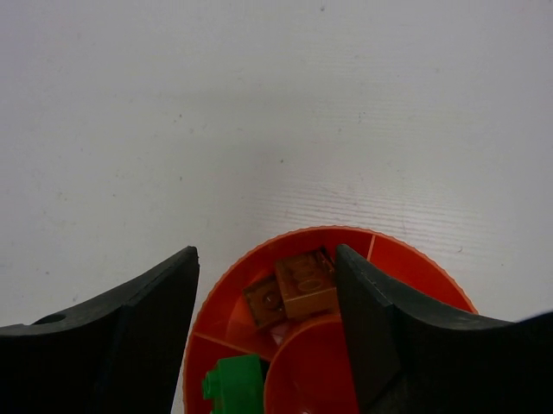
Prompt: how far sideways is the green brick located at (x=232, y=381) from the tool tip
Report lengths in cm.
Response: The left/right gap between the gripper fingers and the green brick located at (x=232, y=381) measures 1.5 cm to the left.

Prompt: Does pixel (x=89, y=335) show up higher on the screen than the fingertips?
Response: No.

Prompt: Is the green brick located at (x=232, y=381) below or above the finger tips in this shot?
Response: In the shot, the green brick located at (x=232, y=381) is below the finger tips.

